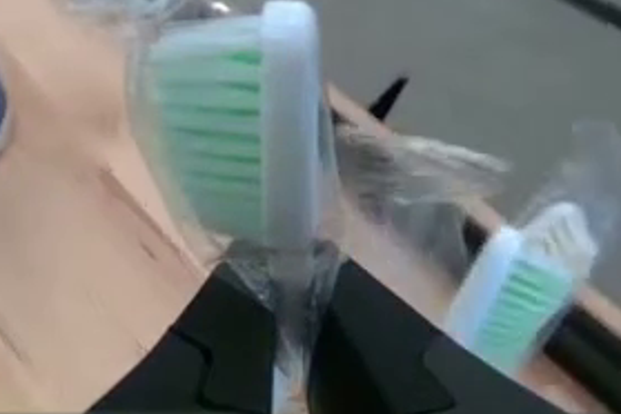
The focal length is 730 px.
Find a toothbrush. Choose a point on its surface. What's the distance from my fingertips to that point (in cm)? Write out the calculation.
Where the fingertips would meet: pixel (286, 270), depth ~ 10.9 cm
Toothbrush: pixel (530, 270), depth ~ 12.7 cm
Forward = object depth - fingertip depth = 12.7 - 10.9 = 1.8 cm
Right of the fingertips ~ 4.5 cm
Down from the fingertips ~ 0.3 cm
Total distance = sqrt(forward**2 + right**2 + down**2) = sqrt(1.8**2 + 4.5**2 + 0.3**2) = 4.9 cm
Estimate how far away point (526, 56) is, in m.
1.731
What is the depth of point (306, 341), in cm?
8.6
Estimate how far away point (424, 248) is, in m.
0.359
